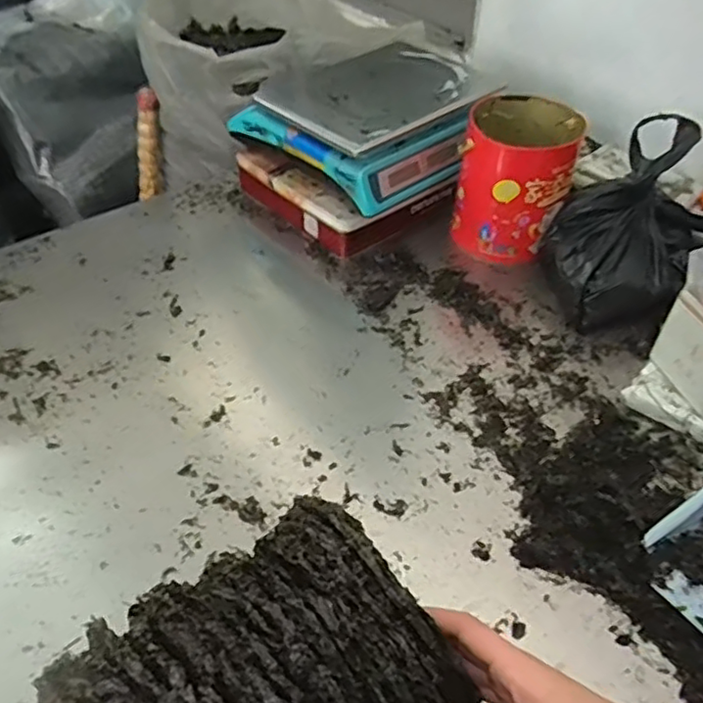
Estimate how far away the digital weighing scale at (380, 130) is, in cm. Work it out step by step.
Opposite edges: (284, 71), (455, 174)
Real size ≈ 31.1 cm
Size in pixels = sqrt((455 - 284)^2 + (174 - 71)^2) = 200 px
Focal length ≈ 640 px
Depth = focal length * real size / size in pixels = 640 * 31.1 / 200 = 99.5 cm
